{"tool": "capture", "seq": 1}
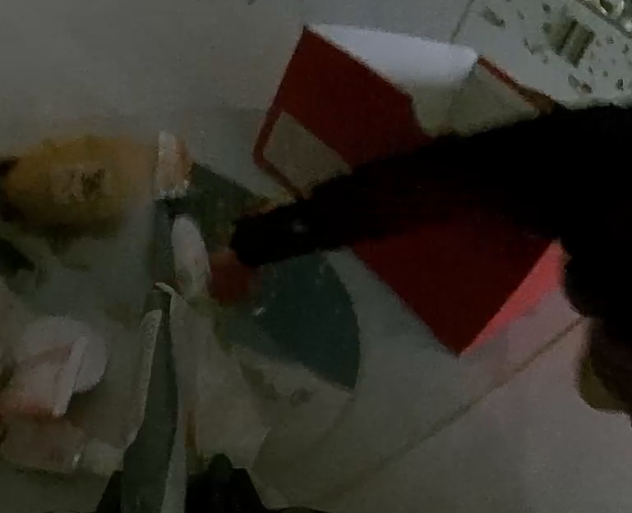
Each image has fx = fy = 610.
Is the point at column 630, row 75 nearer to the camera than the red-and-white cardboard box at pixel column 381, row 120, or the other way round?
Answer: The red-and-white cardboard box at pixel column 381, row 120, it seems.
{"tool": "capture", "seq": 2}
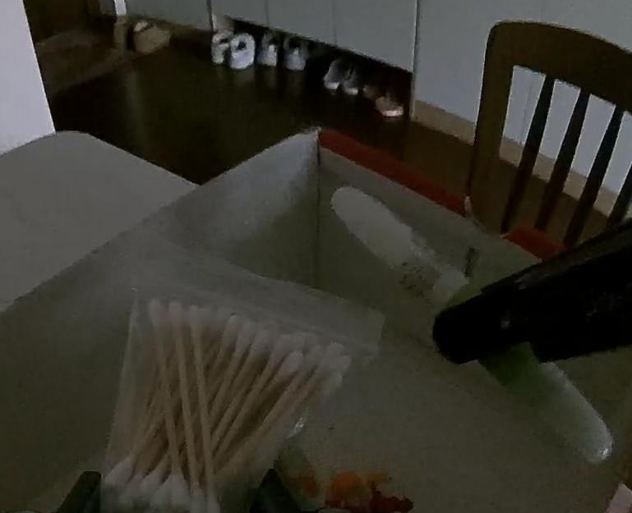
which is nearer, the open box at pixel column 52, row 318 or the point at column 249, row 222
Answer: The open box at pixel column 52, row 318 sits closer.
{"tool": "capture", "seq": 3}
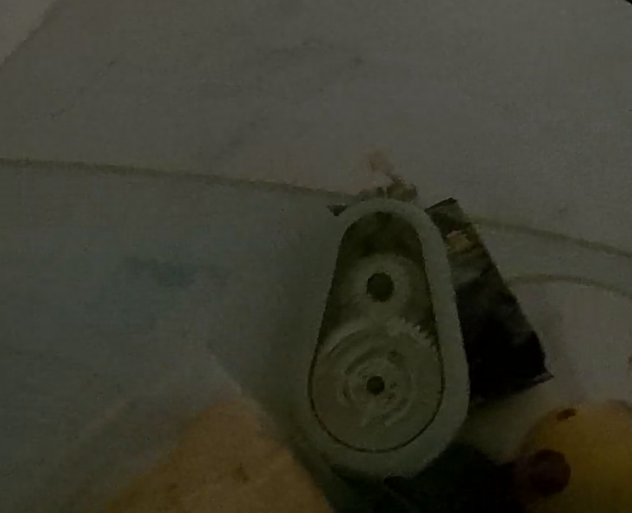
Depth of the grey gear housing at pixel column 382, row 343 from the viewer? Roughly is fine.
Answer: 17 centimetres or so.
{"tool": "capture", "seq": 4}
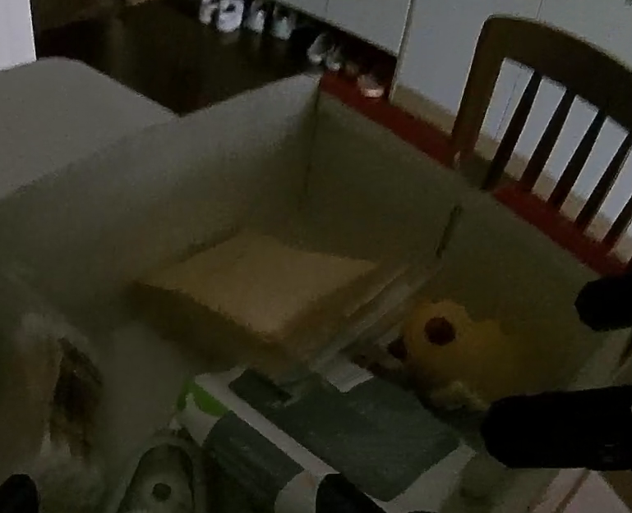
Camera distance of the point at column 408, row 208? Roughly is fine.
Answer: It's roughly 34 centimetres from the lens.
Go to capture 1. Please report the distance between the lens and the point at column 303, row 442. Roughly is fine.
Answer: It's roughly 27 centimetres from the lens.
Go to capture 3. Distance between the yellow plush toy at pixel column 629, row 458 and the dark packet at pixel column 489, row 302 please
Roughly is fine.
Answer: 7 centimetres
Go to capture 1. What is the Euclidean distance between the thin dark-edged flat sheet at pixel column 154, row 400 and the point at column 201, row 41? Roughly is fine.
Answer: Estimated: 55 centimetres.
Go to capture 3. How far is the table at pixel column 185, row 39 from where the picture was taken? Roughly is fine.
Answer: Somewhere near 27 centimetres.
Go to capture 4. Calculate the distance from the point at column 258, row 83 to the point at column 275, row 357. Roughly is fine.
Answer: Just about 199 centimetres.
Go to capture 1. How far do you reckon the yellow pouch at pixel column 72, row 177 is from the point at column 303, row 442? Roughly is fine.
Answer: The distance is about 16 centimetres.
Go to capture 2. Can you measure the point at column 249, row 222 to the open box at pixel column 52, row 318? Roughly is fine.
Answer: Estimated: 12 centimetres.
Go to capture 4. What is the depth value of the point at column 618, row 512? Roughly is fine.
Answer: Maybe 30 centimetres.
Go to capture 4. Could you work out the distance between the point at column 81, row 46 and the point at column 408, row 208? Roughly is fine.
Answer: 220 centimetres
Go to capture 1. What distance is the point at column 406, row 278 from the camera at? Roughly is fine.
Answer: 39 centimetres or so.
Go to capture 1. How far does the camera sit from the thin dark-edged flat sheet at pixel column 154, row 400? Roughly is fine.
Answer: I'd estimate 12 centimetres.
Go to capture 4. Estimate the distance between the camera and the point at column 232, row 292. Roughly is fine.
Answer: 28 centimetres.
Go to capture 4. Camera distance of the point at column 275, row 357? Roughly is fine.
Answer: The point at column 275, row 357 sits about 25 centimetres away.
